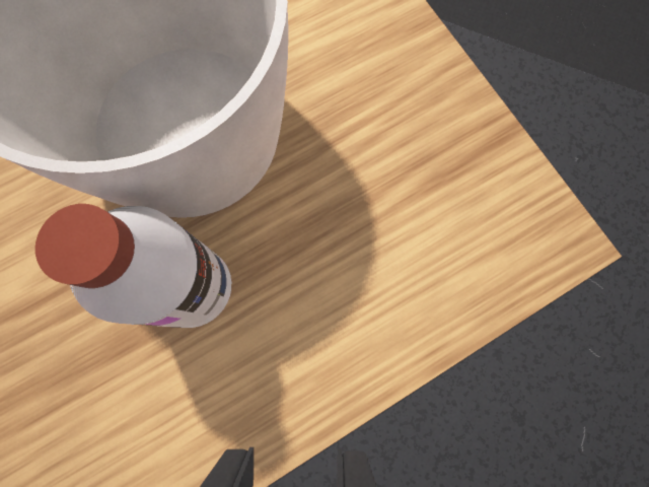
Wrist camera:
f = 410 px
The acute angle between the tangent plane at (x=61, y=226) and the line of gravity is 90 degrees.
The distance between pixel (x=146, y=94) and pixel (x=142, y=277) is 19 centimetres.
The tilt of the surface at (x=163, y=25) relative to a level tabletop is 80 degrees.
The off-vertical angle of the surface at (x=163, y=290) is 28 degrees.
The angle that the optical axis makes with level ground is 77 degrees.
